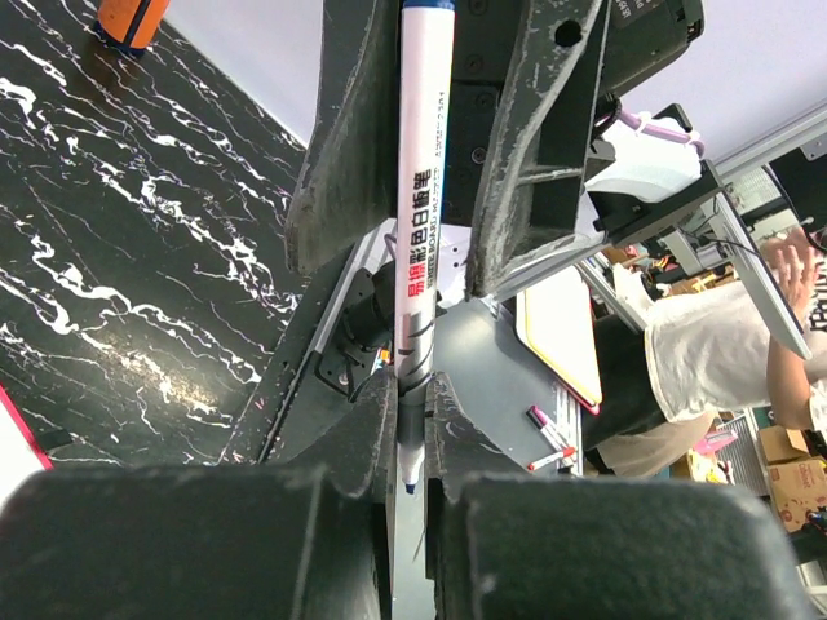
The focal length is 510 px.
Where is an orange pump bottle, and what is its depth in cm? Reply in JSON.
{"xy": [127, 25], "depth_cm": 57.0}
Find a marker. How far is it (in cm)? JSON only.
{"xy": [420, 233], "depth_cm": 11.4}
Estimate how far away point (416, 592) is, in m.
0.568
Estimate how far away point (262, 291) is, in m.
0.597
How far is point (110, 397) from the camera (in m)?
0.432
